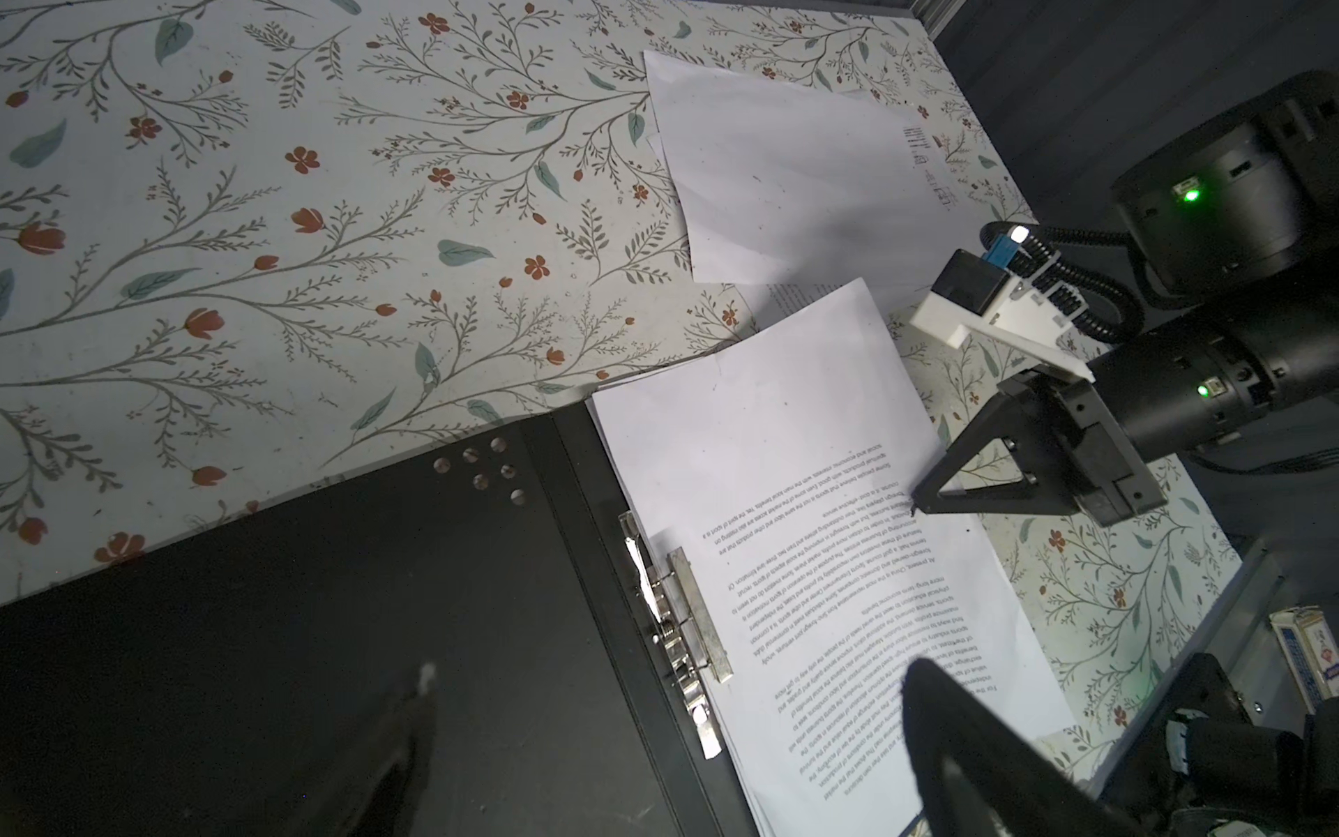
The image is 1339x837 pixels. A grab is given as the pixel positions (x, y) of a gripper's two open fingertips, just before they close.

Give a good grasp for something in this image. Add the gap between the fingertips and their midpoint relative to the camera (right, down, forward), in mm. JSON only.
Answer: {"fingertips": [[658, 631], [711, 598]], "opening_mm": 36, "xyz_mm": [8, 104, 268]}

